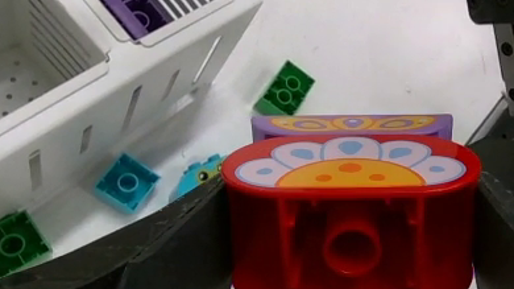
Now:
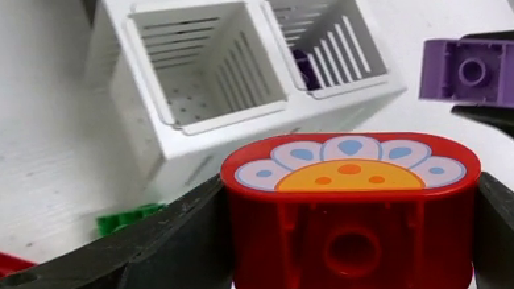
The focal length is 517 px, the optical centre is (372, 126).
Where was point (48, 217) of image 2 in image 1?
out of view
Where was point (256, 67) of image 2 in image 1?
[63, 27]
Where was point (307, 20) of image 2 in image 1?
out of view
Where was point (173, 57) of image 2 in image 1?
out of view
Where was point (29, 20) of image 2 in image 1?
out of view
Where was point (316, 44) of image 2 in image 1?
out of view
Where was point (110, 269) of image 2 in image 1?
on the gripper
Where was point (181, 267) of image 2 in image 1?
on the gripper
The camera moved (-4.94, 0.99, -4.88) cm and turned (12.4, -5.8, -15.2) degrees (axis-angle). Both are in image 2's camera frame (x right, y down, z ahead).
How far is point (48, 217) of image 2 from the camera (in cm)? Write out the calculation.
In image 1: out of view, so can't triangulate
Depth: about 35.3 cm
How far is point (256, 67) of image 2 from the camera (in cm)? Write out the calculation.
In image 1: (63, 27)
Lens distortion: small
Without the rotation = (63, 27) rotated by (-12.4, 5.8, 15.2) degrees = (157, 76)
Parallax in x = 157 - 256 = -99 px
Pixels from centre = 157 - 372 = -215 px
Depth = (focal length * move right - pixels from centre * move ahead) / parallax = (517 * (-4.94) - (-215) * (-4.88)) / (-99) = (-2553.98 - 1049.2) / (-99) = -3603.18 / (-99) = 36.4 cm
